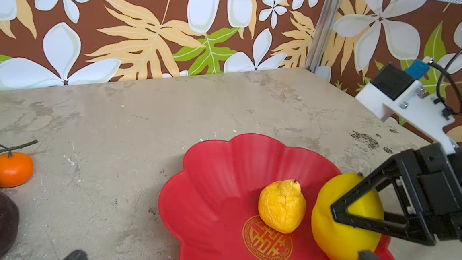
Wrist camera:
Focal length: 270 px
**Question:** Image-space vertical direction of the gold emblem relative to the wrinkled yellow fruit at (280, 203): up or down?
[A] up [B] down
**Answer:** B

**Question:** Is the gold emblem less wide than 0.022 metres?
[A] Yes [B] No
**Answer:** B

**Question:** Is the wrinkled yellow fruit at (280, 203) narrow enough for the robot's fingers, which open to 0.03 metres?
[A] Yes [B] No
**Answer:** B

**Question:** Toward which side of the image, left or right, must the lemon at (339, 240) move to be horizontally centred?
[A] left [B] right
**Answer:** A

